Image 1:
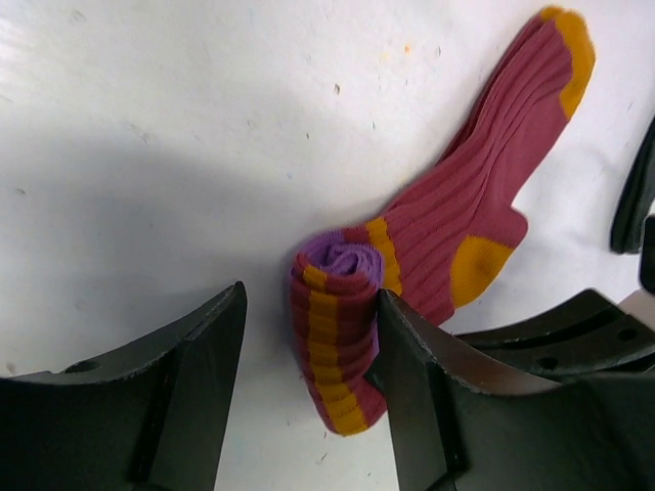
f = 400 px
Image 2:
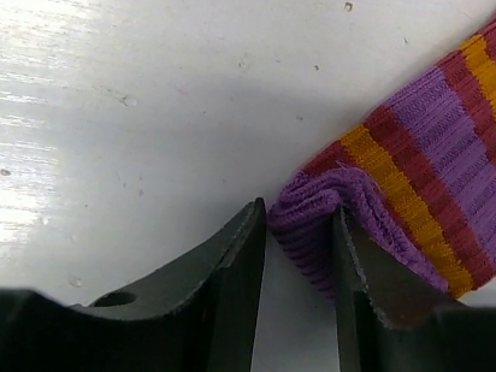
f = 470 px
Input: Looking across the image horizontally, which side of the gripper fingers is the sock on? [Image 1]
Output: Right.
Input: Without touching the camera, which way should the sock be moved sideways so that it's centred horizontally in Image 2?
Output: Left.
